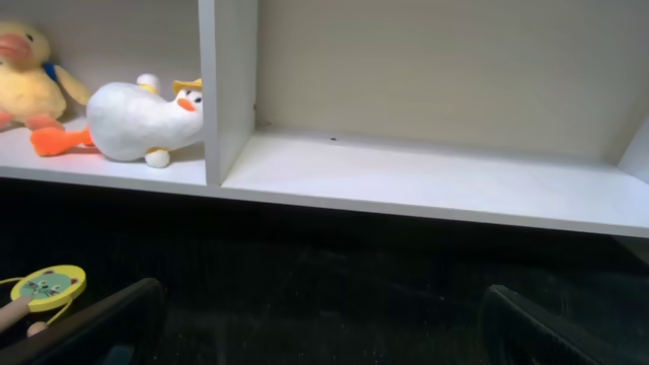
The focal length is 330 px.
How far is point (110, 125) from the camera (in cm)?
29.5
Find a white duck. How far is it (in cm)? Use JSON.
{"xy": [143, 121], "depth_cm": 29.7}
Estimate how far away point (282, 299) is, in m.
0.317
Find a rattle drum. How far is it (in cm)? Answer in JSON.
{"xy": [46, 289], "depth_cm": 27.3}
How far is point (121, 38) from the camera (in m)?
0.390
